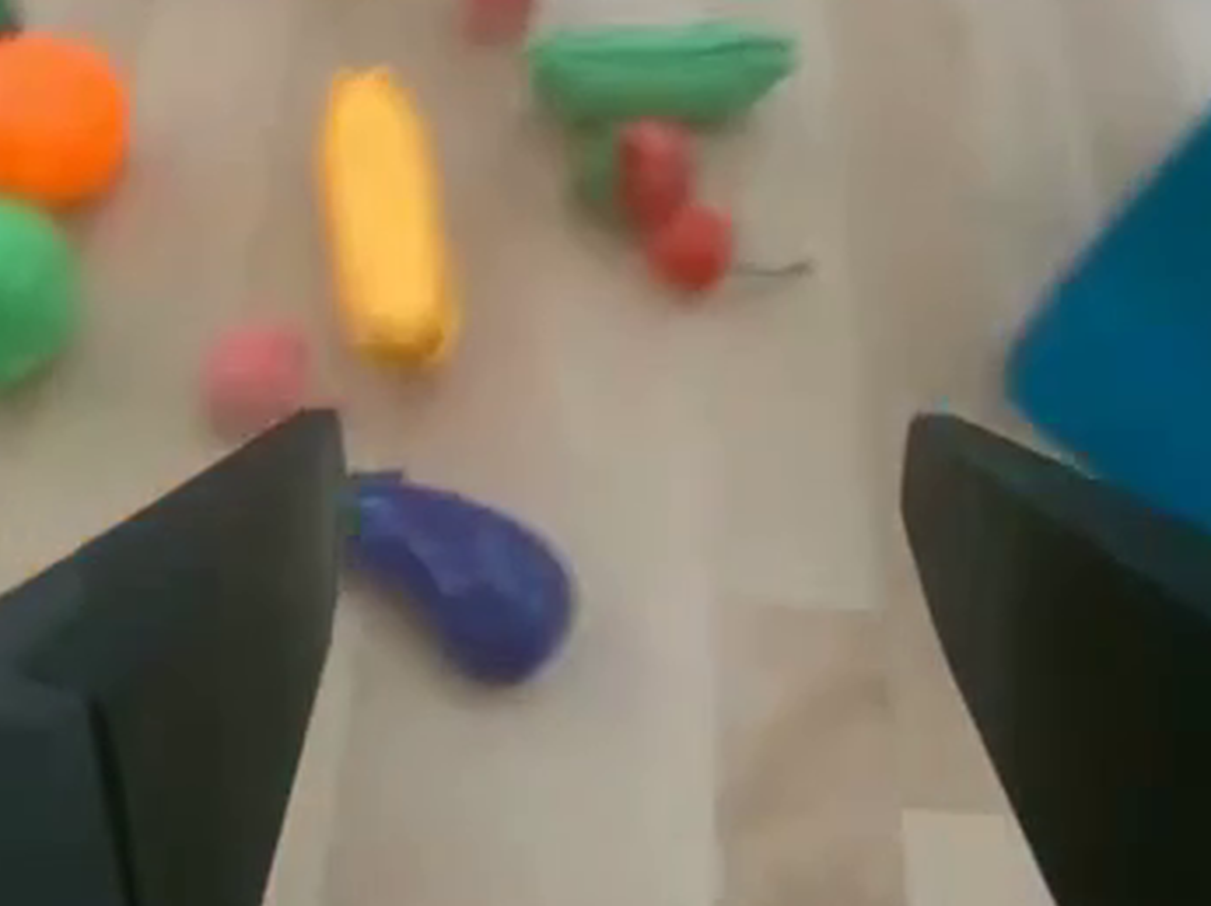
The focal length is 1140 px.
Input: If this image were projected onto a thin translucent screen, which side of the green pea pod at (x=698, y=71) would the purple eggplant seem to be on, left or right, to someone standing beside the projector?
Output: Left
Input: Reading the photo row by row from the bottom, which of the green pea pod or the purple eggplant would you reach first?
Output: The purple eggplant
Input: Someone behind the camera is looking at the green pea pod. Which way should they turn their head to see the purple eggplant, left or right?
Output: Left
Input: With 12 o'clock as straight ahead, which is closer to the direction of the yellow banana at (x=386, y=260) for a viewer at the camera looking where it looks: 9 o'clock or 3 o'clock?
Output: 9 o'clock
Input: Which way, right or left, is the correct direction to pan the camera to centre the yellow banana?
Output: Left
